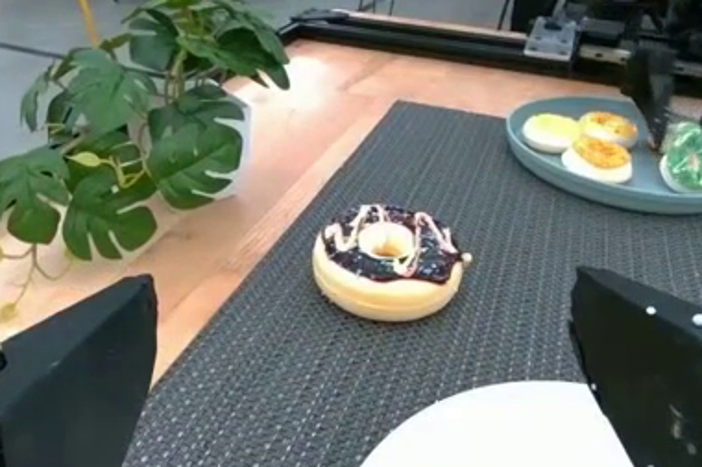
### To separate the potted green plant from the gripper, is it good advice to move the potted green plant toward the camera image's left?
Yes.

### Would it be a mistake to describe the potted green plant as being to the right of the donut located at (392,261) in this photo?
Yes.

